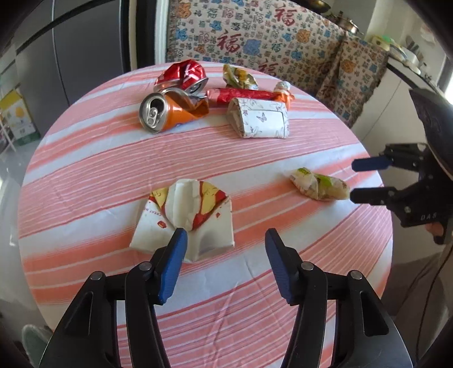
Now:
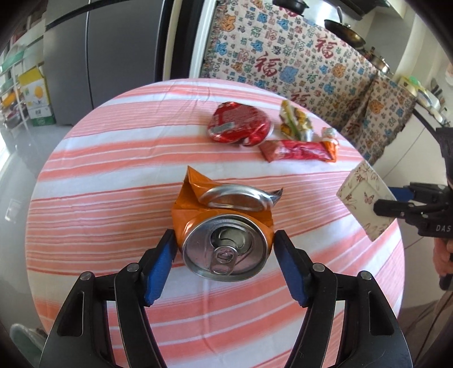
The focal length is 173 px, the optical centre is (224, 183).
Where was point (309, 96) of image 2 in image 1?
[277, 64]
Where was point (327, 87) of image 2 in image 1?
[294, 54]
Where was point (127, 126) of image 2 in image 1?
[90, 115]
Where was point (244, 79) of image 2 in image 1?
[208, 59]
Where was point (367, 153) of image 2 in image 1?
[346, 112]
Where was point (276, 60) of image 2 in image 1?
[237, 36]
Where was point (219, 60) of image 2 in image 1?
[182, 45]
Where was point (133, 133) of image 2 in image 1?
[94, 119]
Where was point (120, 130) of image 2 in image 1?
[84, 120]
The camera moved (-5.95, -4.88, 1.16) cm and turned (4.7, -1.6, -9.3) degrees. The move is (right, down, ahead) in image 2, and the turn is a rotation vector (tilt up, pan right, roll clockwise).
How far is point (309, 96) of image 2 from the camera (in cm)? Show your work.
Match in image 1: (277, 64)
Lens distortion: too large to triangulate
Depth ≈ 78.9 cm
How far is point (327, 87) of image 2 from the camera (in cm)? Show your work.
Match in image 1: (294, 54)
Lens distortion: too large to triangulate
Depth ≈ 72.8 cm
